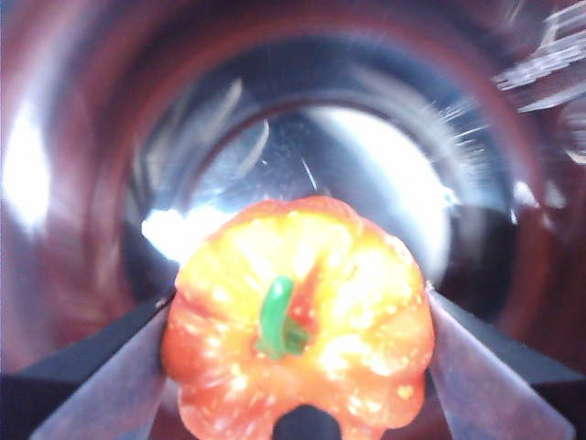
- Point (268, 409) and point (473, 209): which of them is farther from the lens?
- point (473, 209)
- Please give distance of point (22, 186) from the pumpkin seen at (300, 321).
- 102 mm
- What's the depth of the pumpkin seen at (300, 321) in this frame?
- 97 mm
- From this vantage point, how far off is point (319, 225)?
- 98 mm
- Distance, point (268, 409) to point (66, 250)?
- 101 mm
- Distance from camera to point (22, 186): does it exceed 63 mm? True or false?
- true
